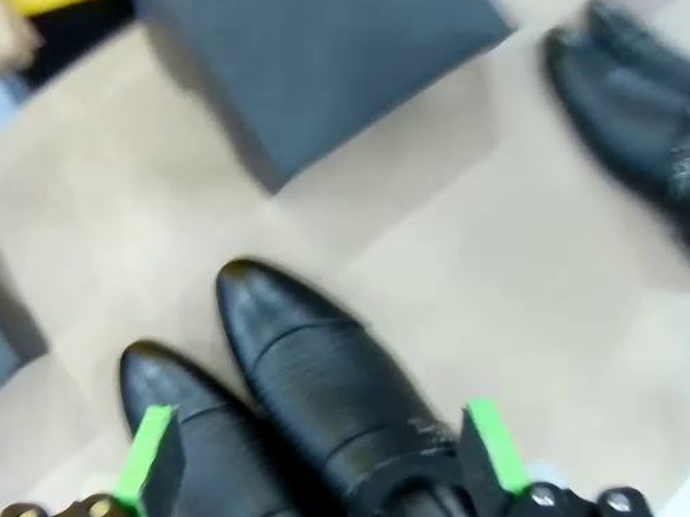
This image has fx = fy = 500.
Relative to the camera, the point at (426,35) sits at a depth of 316 mm.
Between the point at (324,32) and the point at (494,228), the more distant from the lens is the point at (494,228).
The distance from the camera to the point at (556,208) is 370 mm.
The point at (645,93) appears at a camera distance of 339 mm.
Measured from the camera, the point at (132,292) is 327 mm away.
